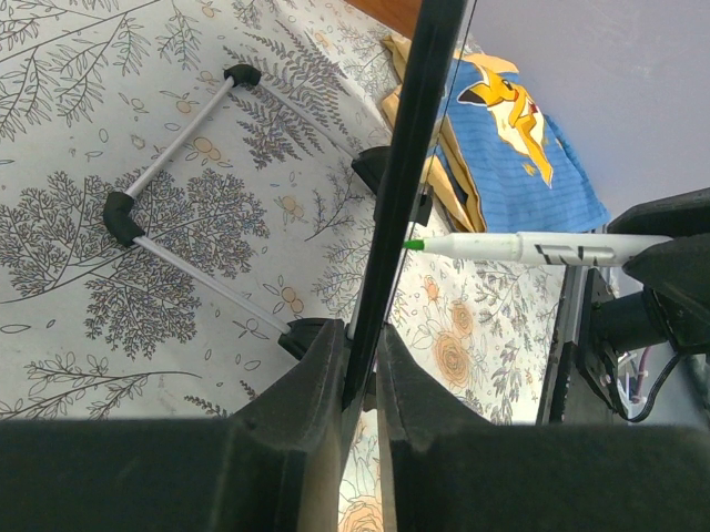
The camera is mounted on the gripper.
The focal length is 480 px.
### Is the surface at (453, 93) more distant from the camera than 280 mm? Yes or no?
Yes

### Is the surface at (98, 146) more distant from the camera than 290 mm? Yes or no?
No

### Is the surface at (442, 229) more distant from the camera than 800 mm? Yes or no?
No

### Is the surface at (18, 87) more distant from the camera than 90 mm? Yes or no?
Yes

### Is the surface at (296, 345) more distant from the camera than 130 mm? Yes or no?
Yes

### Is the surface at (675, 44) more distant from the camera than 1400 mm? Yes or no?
No

